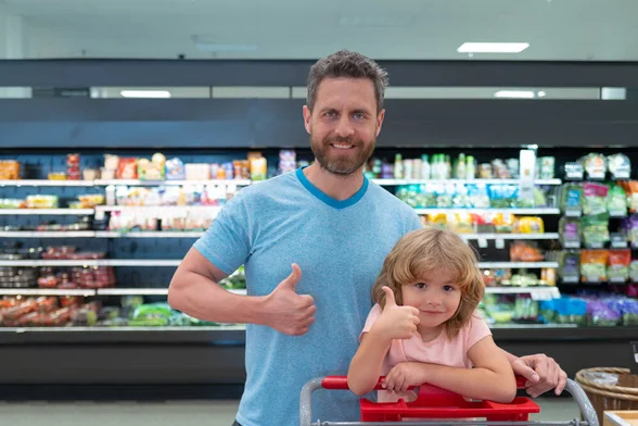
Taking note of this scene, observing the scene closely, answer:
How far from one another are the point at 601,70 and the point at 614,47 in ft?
20.4

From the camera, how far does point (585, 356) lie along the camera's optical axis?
4938mm

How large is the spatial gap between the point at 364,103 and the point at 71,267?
14.9ft

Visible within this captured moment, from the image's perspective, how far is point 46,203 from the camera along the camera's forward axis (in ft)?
16.8

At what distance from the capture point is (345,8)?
24.4 feet

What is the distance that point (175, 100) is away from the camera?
4.82m

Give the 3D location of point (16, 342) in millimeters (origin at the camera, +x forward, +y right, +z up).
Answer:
(4772, -2477, -1063)

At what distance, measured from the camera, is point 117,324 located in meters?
4.95

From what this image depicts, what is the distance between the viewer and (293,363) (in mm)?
1611

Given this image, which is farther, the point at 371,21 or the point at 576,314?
the point at 371,21

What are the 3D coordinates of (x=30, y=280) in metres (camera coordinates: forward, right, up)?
(5.10, -2.52, -0.59)

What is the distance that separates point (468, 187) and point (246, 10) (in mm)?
3926

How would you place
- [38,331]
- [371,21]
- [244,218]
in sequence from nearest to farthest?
1. [244,218]
2. [38,331]
3. [371,21]

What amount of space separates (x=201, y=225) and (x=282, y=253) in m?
3.50

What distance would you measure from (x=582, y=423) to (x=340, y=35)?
816 cm

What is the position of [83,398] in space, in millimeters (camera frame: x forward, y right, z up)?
(4895, -1984, -1555)

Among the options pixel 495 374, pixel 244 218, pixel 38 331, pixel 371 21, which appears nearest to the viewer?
pixel 495 374

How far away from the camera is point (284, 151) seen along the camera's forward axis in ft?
16.6

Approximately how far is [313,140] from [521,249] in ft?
13.4

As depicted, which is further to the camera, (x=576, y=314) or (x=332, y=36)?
(x=332, y=36)

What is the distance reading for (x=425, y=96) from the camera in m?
13.4

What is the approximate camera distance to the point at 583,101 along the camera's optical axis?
496 cm
